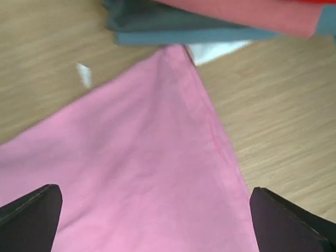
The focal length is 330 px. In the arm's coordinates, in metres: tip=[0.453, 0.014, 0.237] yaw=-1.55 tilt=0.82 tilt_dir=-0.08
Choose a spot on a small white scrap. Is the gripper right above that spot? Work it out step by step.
Small white scrap: pixel (84, 74)
Going straight down, the gripper lands at: (135, 156)
Gap right in the picture ≈ -0.057 m
Gap up in the picture ≈ 0.092 m
Picture right, in the arm's axes = (cos(yaw), sin(yaw)) = (cos(-1.55), sin(-1.55)) = (0.021, -1.000)
Picture up, in the arm's axes = (-sin(yaw), cos(yaw)) = (1.000, 0.021)
Move = gap right * picture right + gap up * picture up = -0.057 * (0.021, -1.000) + 0.092 * (1.000, 0.021) = (0.091, 0.059) m
New position = tip + move = (0.453, 0.014) + (0.091, 0.059) = (0.544, 0.073) m
Length of the move = sqrt(0.091^2 + 0.059^2) = 0.108 m
Lined up (within 0.02 m)? 0.108 >= 0.02, so no
